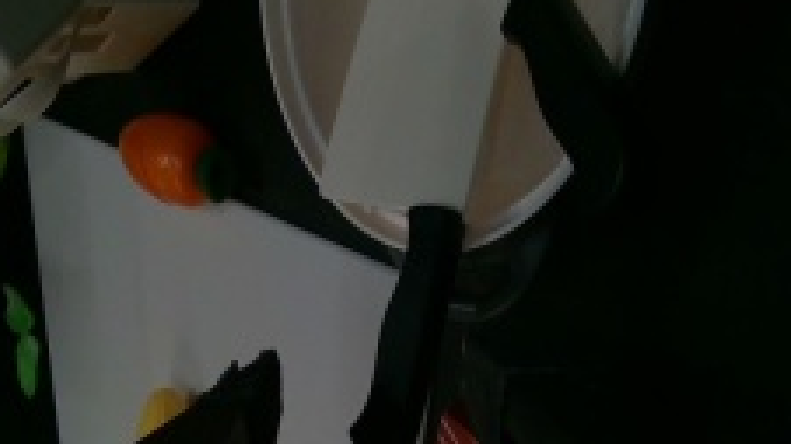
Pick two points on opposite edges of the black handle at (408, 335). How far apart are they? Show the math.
True size ≈ 1.5 cm
Edge pixels: (382, 329), (439, 344)
Size in pixels = √((439 − 382)² + (344 − 329)²) = 59 px
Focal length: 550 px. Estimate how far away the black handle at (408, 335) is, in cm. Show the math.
Distance from the camera = focal length × true size / size in pixels = 550 × 1.5 / 59 = 14.0 cm
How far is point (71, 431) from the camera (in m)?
0.505
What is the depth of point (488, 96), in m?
0.149
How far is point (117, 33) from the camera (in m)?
0.257
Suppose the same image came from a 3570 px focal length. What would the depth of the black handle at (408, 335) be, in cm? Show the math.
Distance from the camera = focal length × true size / size in pixels = 3570 × 1.5 / 59 = 90.8 cm
